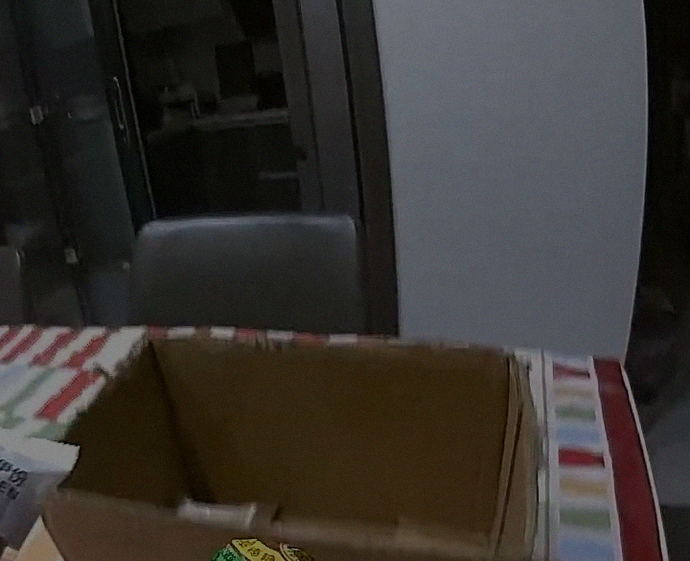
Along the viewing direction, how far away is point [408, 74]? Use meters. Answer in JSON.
{"result_m": 1.29}

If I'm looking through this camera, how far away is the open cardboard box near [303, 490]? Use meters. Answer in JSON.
{"result_m": 0.39}

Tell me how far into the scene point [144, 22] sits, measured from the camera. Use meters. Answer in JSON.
{"result_m": 3.55}

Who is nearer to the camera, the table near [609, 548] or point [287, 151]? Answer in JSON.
{"result": "table near [609, 548]"}

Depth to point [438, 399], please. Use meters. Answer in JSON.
{"result_m": 0.34}

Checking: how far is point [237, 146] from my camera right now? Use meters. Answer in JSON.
{"result_m": 3.57}

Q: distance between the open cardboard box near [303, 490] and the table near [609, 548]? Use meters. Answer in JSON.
{"result_m": 0.23}

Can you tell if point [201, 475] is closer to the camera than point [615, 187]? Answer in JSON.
{"result": true}

